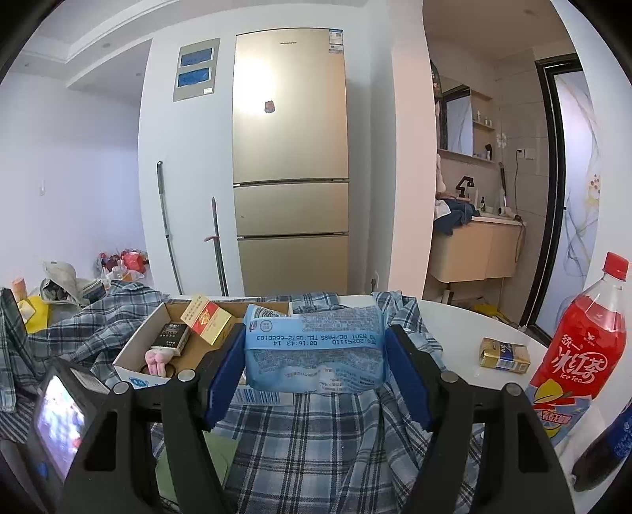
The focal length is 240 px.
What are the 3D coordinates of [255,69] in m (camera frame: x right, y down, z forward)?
(-0.275, -0.903, 0.837)

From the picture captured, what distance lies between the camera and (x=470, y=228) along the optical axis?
120.3cm

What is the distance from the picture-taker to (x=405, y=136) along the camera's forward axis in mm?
1055

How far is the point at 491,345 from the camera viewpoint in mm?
287

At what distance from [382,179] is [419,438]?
4.493 feet

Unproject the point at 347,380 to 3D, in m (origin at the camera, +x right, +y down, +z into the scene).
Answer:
(0.015, 0.053, 0.101)

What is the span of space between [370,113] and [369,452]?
173.4 centimetres

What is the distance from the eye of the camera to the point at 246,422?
0.220 meters

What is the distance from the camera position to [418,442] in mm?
169

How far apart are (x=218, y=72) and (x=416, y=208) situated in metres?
1.603

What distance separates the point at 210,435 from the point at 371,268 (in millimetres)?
1535

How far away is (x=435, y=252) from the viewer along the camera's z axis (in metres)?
1.351

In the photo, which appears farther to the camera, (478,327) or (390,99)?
(390,99)

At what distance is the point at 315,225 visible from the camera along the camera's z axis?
1112 millimetres

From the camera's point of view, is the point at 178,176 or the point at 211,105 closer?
the point at 211,105

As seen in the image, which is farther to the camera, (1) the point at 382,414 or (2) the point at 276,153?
(2) the point at 276,153

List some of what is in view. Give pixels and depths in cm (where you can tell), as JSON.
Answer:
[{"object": "plaid cloth", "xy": [336, 435], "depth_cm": 20.7}, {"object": "gold fridge", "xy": [290, 166], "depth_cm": 101.7}, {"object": "red iced tea bottle", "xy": [581, 348]}, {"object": "dark bottle", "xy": [608, 451]}, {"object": "soft blue tissue pack", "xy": [314, 348], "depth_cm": 10.3}, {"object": "small gold carton", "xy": [504, 354], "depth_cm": 26.1}]

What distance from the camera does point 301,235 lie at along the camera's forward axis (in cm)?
112.7
